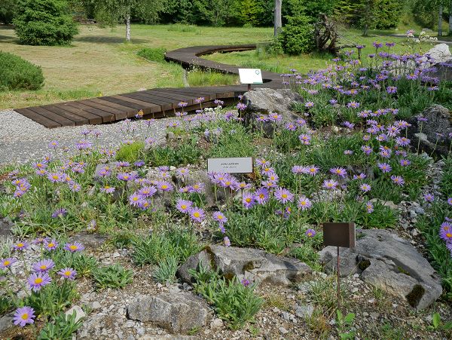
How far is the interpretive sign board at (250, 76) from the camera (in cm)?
587.5
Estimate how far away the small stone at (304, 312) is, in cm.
257.6
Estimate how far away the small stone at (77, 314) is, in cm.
241.2
